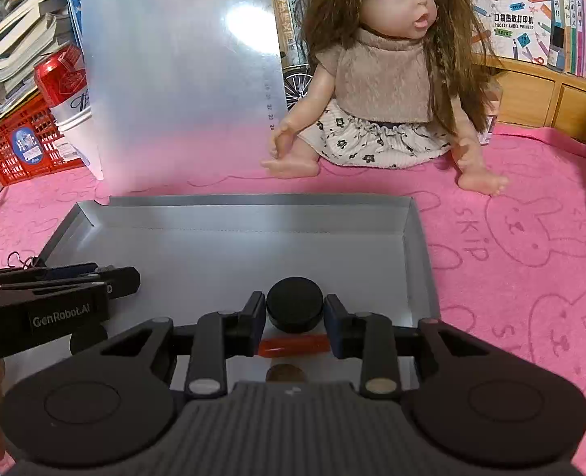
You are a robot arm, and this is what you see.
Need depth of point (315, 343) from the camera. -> 0.154 meters
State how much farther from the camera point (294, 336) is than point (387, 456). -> 0.117 meters
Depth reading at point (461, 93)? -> 0.211 meters
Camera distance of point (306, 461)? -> 0.039 meters
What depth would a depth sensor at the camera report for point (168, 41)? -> 0.250 meters
